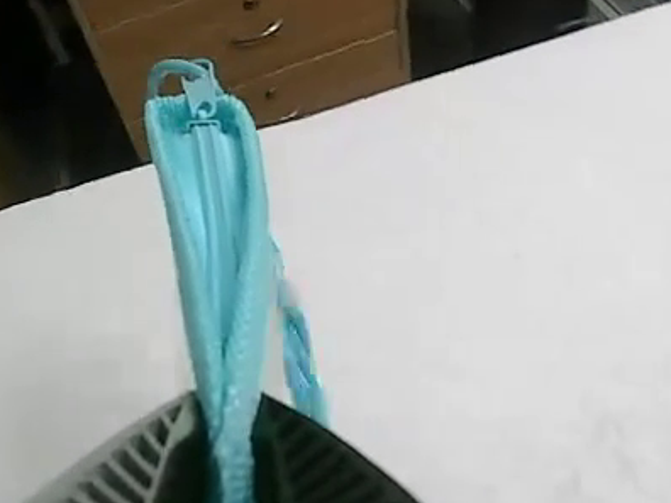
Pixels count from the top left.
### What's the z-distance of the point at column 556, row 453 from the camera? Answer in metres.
Around 0.315 m

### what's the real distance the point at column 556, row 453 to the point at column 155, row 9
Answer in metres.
Around 1.150 m

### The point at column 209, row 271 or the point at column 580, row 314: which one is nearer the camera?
The point at column 209, row 271

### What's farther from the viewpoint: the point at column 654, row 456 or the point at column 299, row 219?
The point at column 299, row 219

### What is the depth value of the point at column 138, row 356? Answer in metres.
Around 0.381 m

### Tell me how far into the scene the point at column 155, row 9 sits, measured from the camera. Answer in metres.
Around 1.278 m

